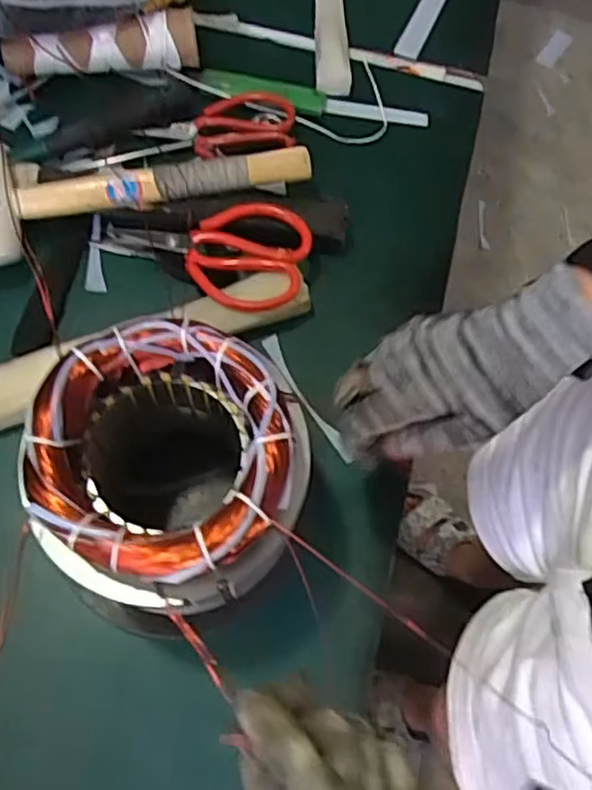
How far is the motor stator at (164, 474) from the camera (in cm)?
43.9
